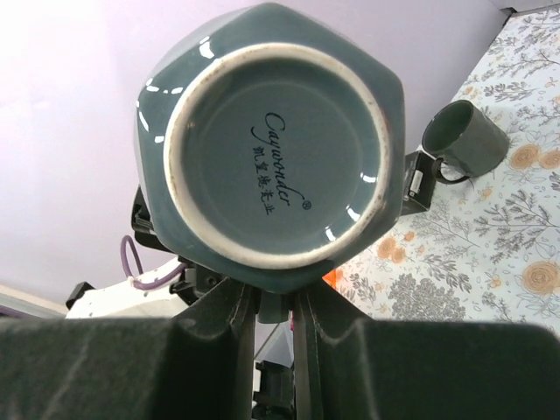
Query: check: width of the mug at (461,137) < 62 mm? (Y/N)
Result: N
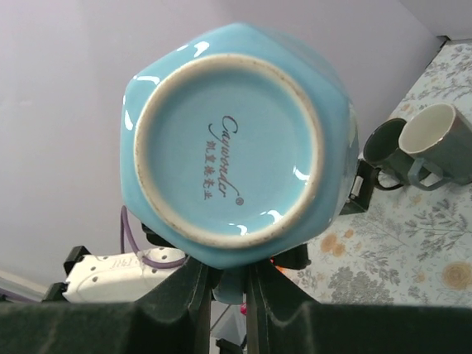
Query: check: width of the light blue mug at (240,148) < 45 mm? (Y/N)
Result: N
